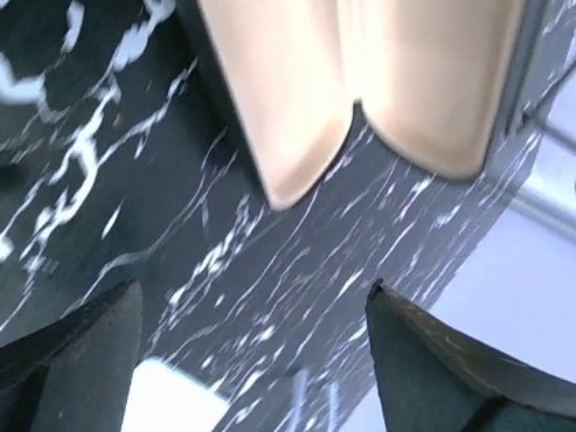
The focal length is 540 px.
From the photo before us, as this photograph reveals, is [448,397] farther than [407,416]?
No

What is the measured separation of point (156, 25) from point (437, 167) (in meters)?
0.129

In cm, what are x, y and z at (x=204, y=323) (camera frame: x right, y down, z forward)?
(-4.3, 5.5, 27.1)

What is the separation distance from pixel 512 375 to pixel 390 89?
0.151 m

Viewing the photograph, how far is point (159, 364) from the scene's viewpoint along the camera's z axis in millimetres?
259

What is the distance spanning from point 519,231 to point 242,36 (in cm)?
78.9

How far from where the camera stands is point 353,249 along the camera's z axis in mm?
386

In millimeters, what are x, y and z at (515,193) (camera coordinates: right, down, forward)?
(333, -33, 802)

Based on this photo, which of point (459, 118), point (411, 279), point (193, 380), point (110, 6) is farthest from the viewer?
point (411, 279)

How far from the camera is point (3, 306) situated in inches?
6.40

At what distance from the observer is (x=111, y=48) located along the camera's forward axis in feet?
0.477

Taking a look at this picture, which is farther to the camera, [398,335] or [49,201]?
[49,201]

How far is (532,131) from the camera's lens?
0.652m

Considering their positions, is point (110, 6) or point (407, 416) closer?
point (407, 416)

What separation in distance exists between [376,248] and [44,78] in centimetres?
32.7

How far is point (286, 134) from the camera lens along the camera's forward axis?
20.9 centimetres

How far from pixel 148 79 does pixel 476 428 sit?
131 mm

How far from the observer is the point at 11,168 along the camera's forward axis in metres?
0.140

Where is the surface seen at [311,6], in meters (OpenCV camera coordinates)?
(0.008, -0.071, 0.183)

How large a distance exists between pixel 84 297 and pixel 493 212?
66.2cm

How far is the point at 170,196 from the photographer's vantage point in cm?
19.8

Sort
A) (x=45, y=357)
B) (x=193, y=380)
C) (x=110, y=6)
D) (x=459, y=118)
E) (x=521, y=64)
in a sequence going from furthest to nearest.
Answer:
(x=193, y=380)
(x=459, y=118)
(x=521, y=64)
(x=110, y=6)
(x=45, y=357)

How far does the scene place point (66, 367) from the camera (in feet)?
0.297
